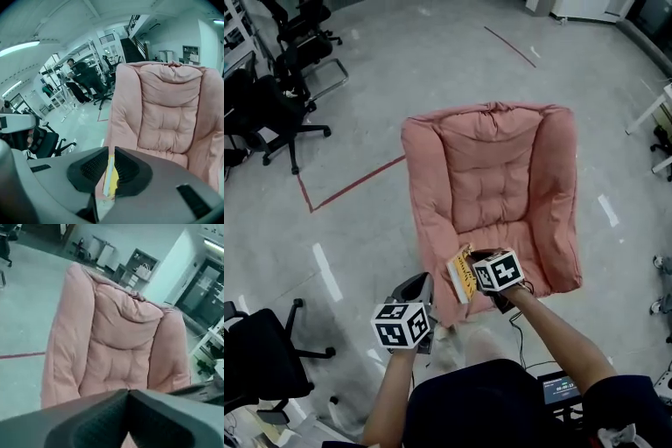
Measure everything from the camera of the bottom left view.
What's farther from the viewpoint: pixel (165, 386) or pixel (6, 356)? Pixel (6, 356)
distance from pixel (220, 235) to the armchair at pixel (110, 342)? Roughly 171.1 in
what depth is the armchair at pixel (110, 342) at Roughly 22.6 in
